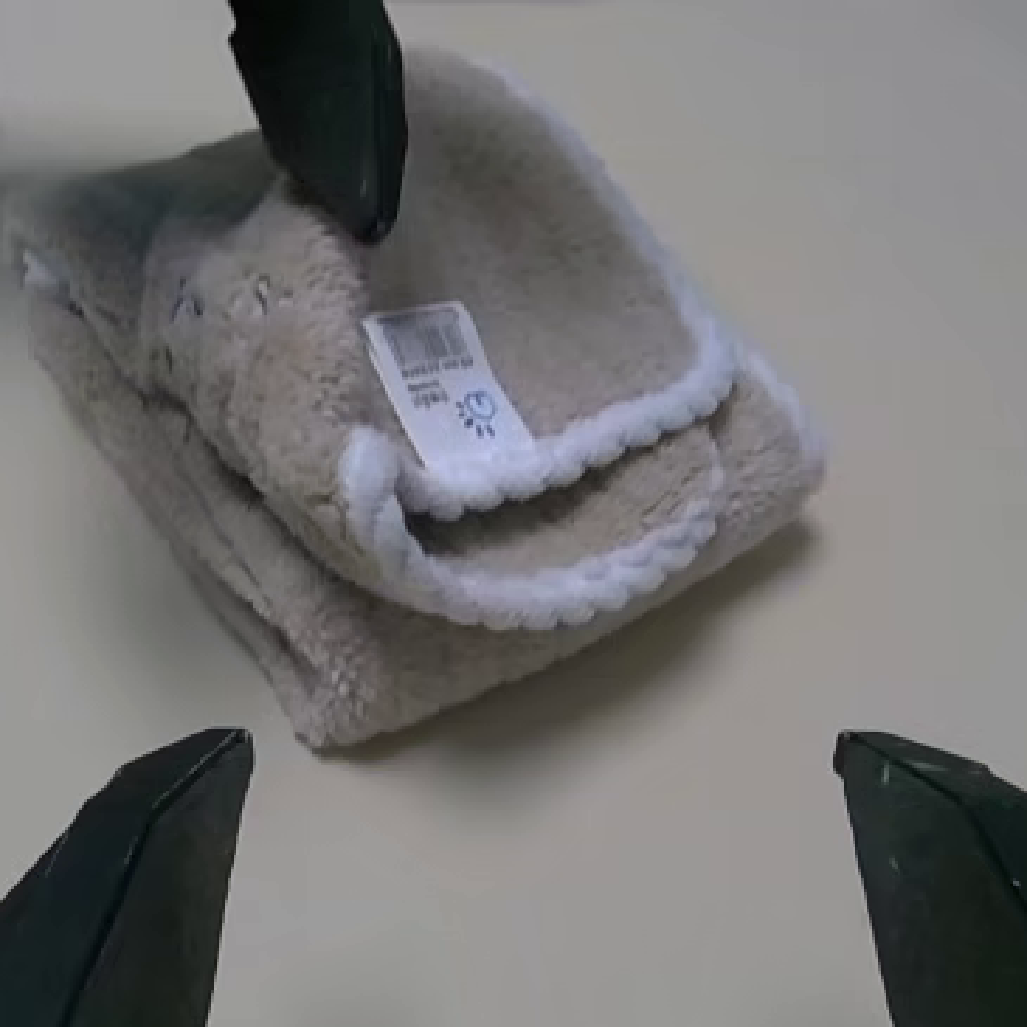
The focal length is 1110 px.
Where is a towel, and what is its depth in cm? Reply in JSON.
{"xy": [341, 485], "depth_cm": 17.4}
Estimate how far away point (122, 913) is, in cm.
8.8
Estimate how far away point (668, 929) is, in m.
0.20
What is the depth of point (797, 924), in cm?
20.3
